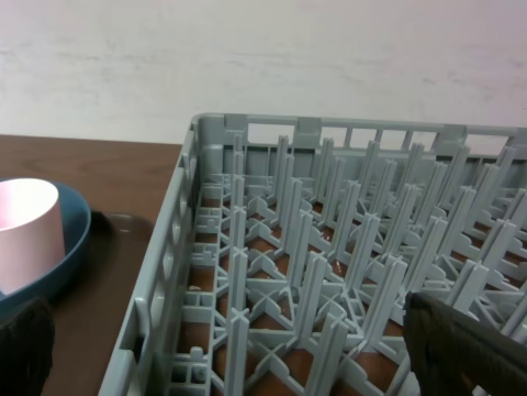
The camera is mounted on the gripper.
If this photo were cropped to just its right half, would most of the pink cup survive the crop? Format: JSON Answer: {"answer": "no"}
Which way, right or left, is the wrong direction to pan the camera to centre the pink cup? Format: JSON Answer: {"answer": "right"}
